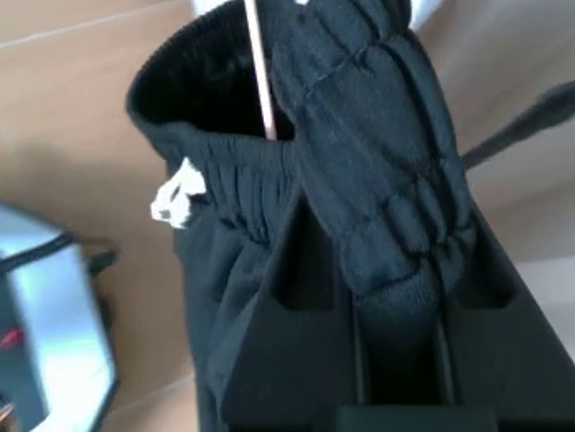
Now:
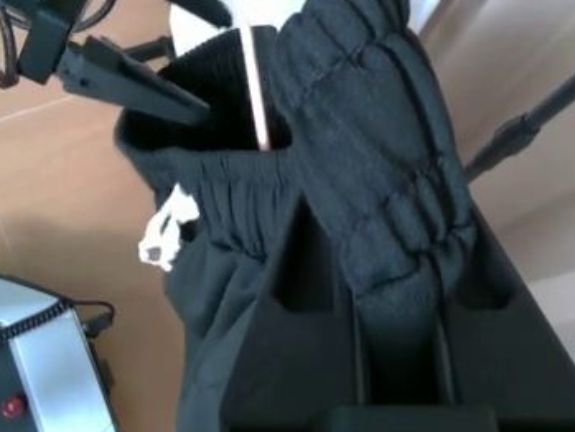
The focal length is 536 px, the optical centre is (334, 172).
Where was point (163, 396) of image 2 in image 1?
[164, 336]
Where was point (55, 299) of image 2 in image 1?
[57, 234]
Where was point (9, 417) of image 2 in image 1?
[4, 348]
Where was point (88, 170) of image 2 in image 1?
[100, 102]
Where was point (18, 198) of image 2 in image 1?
[29, 126]
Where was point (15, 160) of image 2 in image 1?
[27, 86]
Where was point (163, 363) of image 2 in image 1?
[166, 304]
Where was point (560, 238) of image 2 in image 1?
out of view
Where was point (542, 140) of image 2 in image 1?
out of view
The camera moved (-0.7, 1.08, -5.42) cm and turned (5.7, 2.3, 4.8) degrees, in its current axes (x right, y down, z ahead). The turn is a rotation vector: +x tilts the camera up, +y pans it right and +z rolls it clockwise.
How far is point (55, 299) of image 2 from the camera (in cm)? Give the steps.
Same point in image 1: (57, 234)
Lens distortion: small
Without the rotation = (57, 234) rotated by (-5.7, -2.3, -4.8) degrees = (32, 316)
Disparity in x = 32 - 55 = -23 px
Pixels from centre = 32 - 334 = -302 px
Depth = (focal length * move right - pixels from centre * move ahead) / disparity = (536 * (-0.7) - (-302) * (-5.42)) / (-23) = (-375.2 - 1636.84) / (-23) = -2012.04 / (-23) = 87.5 cm
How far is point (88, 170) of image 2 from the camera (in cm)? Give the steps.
Same point in image 1: (100, 102)
Lens distortion: small
Without the rotation = (100, 102) rotated by (-5.7, -2.3, -4.8) degrees = (73, 176)
Disparity in x = 73 - 88 = -15 px
Pixels from centre = 73 - 334 = -261 px
Depth = (focal length * move right - pixels from centre * move ahead) / disparity = (536 * (-0.7) - (-261) * (-5.42)) / (-15) = (-375.2 - 1414.62) / (-15) = -1789.82 / (-15) = 119.3 cm
